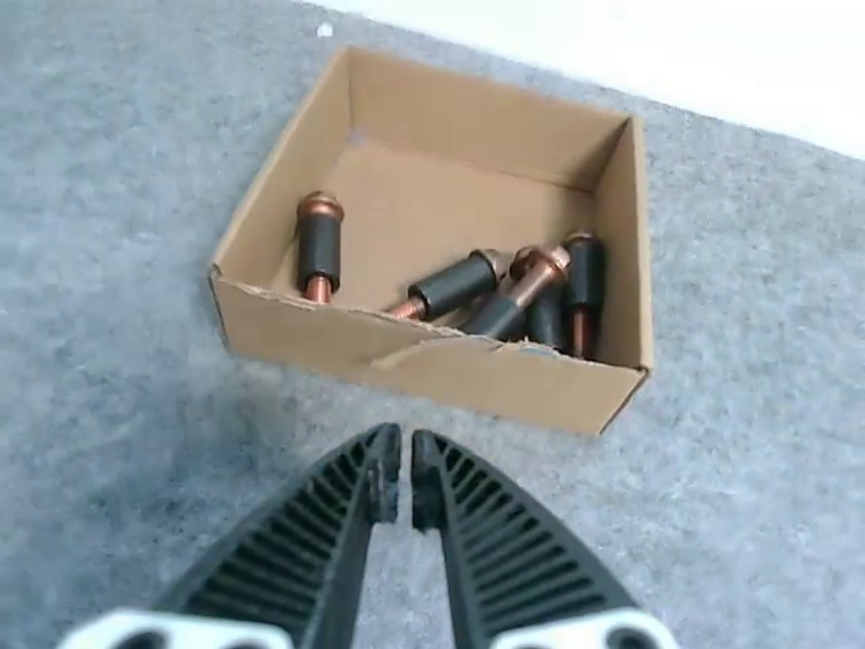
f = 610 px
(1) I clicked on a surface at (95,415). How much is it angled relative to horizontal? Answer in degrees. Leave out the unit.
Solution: 0
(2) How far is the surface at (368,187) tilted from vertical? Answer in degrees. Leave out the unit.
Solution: 88
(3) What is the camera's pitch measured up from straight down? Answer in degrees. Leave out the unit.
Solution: 39
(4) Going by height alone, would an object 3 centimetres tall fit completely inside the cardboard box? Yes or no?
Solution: yes
